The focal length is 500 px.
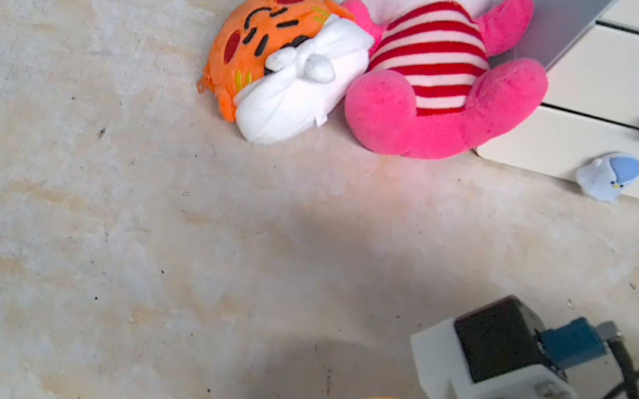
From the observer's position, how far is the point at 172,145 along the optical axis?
13.64 inches

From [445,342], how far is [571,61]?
20.7 cm

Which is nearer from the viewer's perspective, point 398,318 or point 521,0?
point 398,318

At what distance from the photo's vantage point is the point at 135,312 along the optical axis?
280 mm

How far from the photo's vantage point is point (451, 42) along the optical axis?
0.37 metres

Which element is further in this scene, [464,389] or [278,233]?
[278,233]

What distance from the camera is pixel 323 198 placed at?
36.5 centimetres

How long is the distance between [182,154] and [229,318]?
116 millimetres

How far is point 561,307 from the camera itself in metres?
0.38

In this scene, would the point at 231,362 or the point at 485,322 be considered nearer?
the point at 485,322

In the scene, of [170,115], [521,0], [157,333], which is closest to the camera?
[157,333]

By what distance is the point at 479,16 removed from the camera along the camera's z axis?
40.1 cm

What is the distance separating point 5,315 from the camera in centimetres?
25.2

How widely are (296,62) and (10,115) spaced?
0.20 meters

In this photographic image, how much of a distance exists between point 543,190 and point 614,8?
0.13 metres

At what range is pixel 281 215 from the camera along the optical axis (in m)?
0.35

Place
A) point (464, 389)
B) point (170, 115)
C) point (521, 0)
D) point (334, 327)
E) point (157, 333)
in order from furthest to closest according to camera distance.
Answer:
point (521, 0), point (170, 115), point (334, 327), point (157, 333), point (464, 389)

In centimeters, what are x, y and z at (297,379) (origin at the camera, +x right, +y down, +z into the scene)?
(-1.4, 10.1, 29.6)

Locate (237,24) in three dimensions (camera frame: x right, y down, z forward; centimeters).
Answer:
(-5.8, -10.9, 35.4)

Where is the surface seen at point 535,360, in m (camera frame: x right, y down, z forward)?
(0.075, 0.056, 0.204)

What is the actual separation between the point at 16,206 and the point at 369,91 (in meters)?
0.23

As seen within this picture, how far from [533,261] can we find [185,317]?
0.809 ft

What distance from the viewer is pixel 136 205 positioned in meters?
0.32
